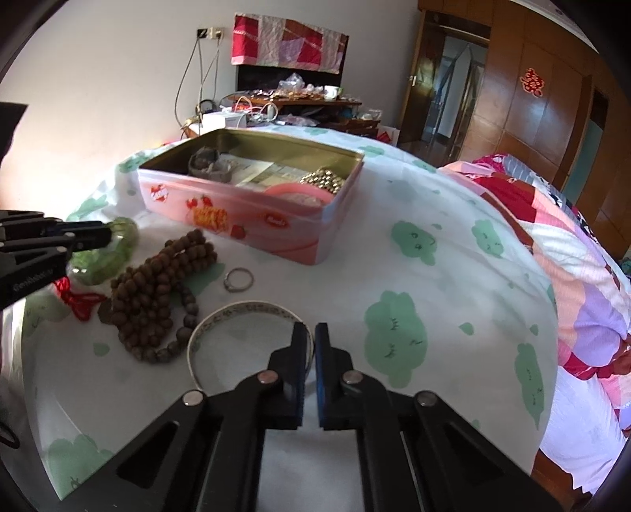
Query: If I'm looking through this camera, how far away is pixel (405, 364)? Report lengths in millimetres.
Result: approximately 125 mm
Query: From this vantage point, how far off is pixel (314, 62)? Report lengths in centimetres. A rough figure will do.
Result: approximately 124 cm
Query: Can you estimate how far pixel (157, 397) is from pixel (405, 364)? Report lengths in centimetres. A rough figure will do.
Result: approximately 14 cm
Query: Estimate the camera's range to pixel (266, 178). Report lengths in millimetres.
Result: approximately 265 mm
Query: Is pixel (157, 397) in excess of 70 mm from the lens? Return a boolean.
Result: true
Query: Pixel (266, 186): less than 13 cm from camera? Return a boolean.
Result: false
